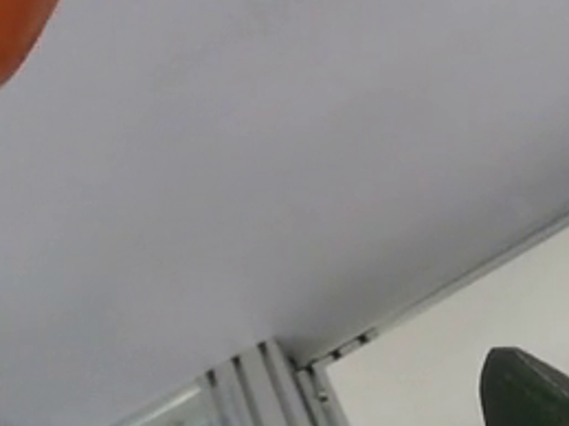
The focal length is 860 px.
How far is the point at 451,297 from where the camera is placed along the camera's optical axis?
0.79 m

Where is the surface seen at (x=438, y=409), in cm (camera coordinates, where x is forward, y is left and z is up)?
(71.8, -12.8, -16.5)

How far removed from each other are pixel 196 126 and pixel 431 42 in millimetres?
201

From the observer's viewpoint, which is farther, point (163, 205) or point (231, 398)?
point (231, 398)

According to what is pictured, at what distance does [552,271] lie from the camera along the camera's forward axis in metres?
0.76

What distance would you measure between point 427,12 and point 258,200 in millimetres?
209

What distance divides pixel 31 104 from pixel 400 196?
0.34 m

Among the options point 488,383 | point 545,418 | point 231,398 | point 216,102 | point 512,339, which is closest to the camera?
point 545,418

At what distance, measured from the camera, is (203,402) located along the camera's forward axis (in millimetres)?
833

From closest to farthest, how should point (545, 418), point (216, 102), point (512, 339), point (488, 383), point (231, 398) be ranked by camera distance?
point (545, 418), point (488, 383), point (216, 102), point (512, 339), point (231, 398)

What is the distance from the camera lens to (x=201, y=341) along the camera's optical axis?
2.707 feet

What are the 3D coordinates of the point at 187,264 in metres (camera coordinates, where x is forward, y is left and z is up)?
(0.765, 0.086, -0.046)

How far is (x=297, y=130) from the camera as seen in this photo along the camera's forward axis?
0.72m

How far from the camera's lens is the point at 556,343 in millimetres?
709

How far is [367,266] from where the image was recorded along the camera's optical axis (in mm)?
826

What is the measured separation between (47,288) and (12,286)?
0.097 feet

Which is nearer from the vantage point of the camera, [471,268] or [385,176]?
[385,176]

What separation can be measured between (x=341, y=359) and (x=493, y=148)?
236 mm

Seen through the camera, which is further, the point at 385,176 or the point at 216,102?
the point at 385,176

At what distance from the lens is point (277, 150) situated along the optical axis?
2.369 feet

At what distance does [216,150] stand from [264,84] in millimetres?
68

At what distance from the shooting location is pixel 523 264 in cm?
77.4

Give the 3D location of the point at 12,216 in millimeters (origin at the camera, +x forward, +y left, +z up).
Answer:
(683, 218, -3)
